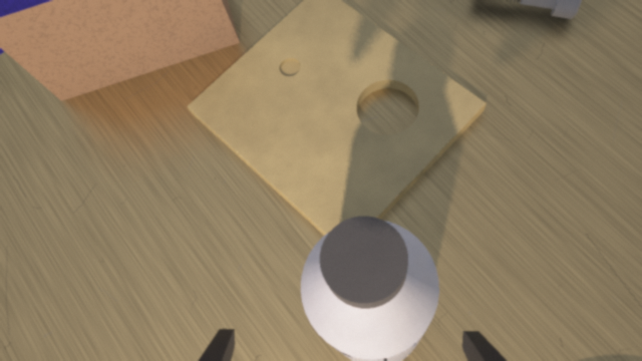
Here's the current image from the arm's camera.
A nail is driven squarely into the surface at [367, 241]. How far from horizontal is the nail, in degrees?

90

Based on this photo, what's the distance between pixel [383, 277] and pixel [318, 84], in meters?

0.233

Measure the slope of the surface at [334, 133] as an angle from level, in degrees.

0

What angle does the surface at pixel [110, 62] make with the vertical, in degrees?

0

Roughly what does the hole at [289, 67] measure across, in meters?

0.016

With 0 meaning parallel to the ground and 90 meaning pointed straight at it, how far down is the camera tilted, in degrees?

68

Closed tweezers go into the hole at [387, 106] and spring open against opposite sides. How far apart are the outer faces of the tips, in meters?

0.043

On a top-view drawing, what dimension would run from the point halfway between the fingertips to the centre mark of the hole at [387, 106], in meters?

0.170

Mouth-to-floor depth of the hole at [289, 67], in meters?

0.004

